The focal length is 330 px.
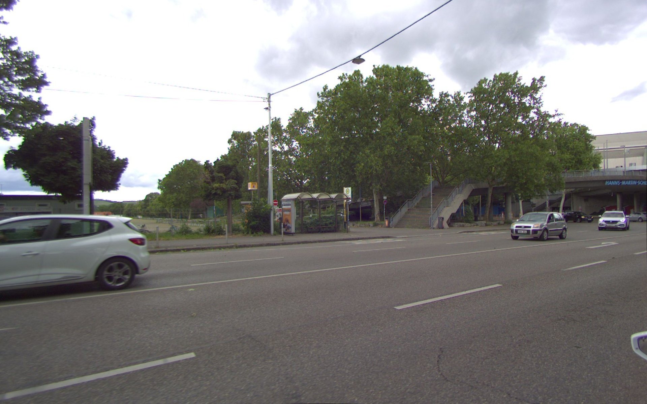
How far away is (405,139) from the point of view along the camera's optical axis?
105ft

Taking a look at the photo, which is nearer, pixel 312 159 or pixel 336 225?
pixel 336 225

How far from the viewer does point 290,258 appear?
32.9 feet

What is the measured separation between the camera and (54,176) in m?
14.7

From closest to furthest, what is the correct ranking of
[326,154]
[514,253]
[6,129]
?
[514,253]
[6,129]
[326,154]

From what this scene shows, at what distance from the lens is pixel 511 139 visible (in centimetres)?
3642

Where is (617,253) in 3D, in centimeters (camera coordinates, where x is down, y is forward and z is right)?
(156, 1096, 962)

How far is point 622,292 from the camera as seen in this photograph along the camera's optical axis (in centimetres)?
597

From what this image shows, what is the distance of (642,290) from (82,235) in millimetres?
10586

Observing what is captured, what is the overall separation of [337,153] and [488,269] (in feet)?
91.3

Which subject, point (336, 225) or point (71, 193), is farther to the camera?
point (336, 225)

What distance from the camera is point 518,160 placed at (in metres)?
35.3

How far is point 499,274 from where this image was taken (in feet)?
24.5

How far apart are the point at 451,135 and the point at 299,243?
111 ft

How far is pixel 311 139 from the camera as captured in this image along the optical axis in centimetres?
3645

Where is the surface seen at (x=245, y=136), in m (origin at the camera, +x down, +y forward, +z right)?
(-11.89, 60.11, -14.59)

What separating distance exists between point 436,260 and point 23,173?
57.0ft

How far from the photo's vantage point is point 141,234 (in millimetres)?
6664

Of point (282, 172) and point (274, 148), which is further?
point (274, 148)

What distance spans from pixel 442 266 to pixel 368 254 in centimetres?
305

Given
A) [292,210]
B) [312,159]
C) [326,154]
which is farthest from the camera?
[326,154]

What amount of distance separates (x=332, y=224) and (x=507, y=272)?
17.6m

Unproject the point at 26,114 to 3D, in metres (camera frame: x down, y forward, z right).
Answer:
(-4.13, 15.85, -14.33)
